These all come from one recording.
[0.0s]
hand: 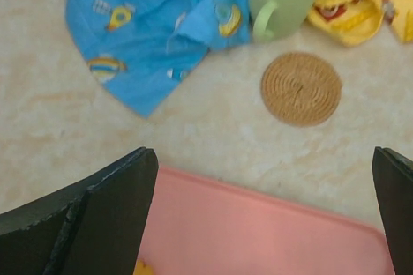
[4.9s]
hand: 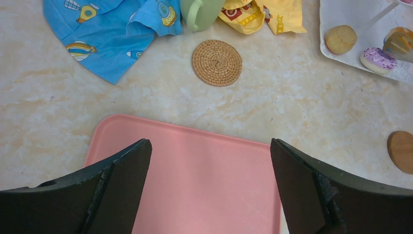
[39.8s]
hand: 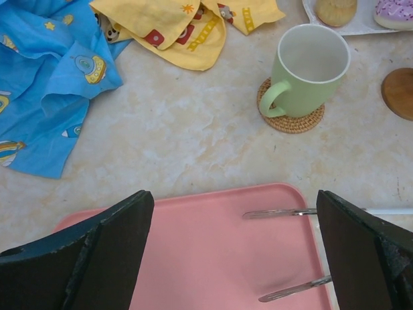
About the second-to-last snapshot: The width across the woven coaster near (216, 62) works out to 9.7 cm.
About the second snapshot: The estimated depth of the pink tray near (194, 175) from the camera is 33.2 cm.
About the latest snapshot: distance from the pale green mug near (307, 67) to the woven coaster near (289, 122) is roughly 7.7 cm
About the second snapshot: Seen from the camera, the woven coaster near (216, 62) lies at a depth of 39.9 cm.
